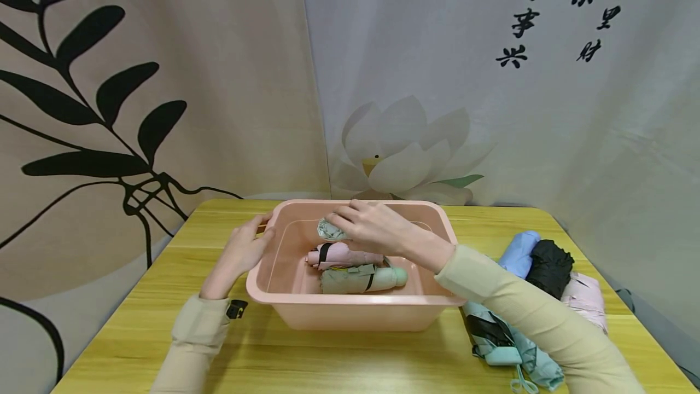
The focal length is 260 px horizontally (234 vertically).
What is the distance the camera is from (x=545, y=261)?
1.746ft

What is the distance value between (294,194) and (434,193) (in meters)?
0.40

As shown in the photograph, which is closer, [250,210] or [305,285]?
[305,285]

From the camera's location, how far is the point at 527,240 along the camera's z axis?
589 millimetres

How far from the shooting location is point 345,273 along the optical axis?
503 millimetres

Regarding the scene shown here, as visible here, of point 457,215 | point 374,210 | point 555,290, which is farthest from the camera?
point 457,215

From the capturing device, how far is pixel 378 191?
722mm

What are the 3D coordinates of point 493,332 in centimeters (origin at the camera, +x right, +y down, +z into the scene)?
(23.2, 25.0, 43.7)

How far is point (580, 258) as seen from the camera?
607 mm

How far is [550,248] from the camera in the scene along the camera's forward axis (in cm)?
55.2

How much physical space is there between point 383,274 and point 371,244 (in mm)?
200

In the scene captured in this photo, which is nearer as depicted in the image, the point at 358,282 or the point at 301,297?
the point at 301,297

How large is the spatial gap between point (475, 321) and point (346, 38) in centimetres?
58.8

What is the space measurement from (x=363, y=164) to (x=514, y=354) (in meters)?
0.50

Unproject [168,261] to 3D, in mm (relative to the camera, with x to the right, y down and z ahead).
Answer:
(-413, 159, 582)

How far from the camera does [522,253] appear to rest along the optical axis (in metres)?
0.55

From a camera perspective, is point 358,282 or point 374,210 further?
point 358,282

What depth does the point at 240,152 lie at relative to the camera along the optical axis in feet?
2.09

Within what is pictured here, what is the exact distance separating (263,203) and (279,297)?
0.47 metres

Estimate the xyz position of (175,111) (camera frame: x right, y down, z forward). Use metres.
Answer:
(-0.380, -0.201, 0.554)

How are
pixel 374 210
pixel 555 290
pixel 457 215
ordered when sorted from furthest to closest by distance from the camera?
pixel 457 215 → pixel 555 290 → pixel 374 210

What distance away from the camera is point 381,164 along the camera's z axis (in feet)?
2.16

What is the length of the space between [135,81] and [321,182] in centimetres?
43.4
